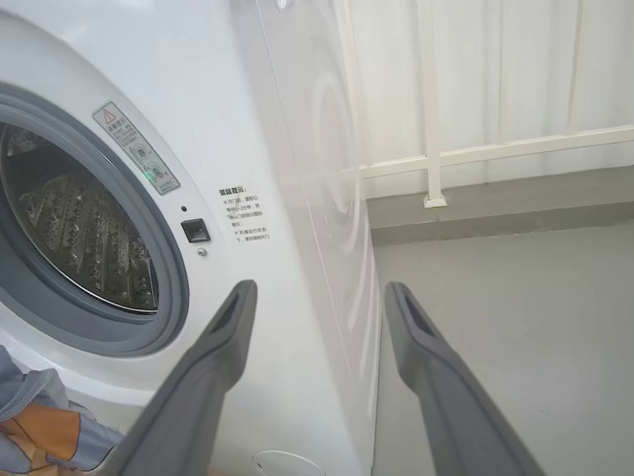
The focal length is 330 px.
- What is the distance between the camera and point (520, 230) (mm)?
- It's 975 mm away.
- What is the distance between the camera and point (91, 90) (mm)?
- It's 235 mm away.
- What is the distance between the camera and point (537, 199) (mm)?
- It's 985 mm away.
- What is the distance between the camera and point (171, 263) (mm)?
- It's 310 mm away.
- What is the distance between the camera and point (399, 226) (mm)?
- It's 1009 mm away.
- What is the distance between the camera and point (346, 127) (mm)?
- It's 497 mm away.
